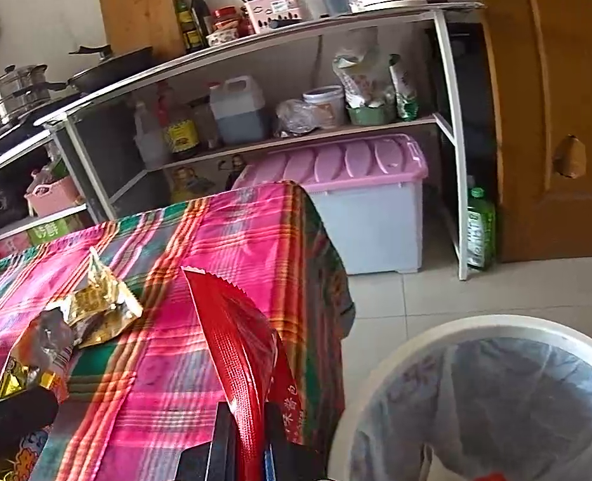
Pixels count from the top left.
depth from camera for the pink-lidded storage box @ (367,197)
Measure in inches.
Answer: 38.8
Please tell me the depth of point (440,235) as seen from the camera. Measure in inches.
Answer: 48.7
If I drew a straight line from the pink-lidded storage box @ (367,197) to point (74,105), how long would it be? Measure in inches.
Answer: 32.3
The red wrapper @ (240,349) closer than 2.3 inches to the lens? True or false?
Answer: False.
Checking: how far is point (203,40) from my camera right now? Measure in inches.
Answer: 45.8
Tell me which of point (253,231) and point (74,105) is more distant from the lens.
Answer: point (74,105)
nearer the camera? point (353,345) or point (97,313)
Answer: point (97,313)
